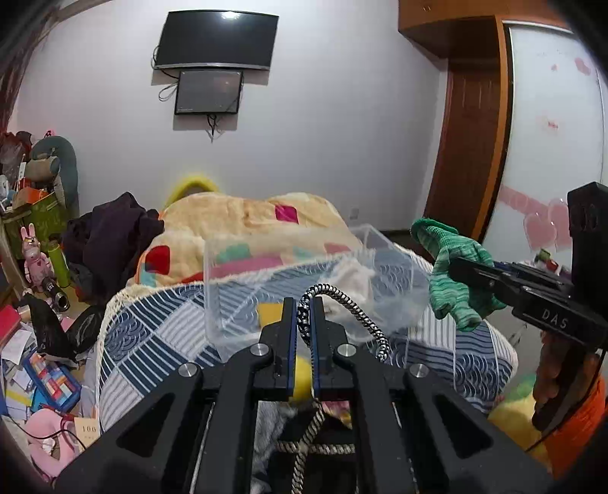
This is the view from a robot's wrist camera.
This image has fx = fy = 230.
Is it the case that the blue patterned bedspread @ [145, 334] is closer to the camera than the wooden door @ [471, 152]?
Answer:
yes
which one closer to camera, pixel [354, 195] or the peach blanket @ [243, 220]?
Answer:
The peach blanket @ [243, 220] is closest.
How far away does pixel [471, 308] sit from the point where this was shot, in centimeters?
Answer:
13.6 centimeters or so.
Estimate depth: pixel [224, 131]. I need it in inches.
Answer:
51.6 inches or so.
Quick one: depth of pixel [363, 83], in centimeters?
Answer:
Around 147.1 centimeters.
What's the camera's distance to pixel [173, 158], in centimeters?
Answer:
125.0 centimeters, roughly.
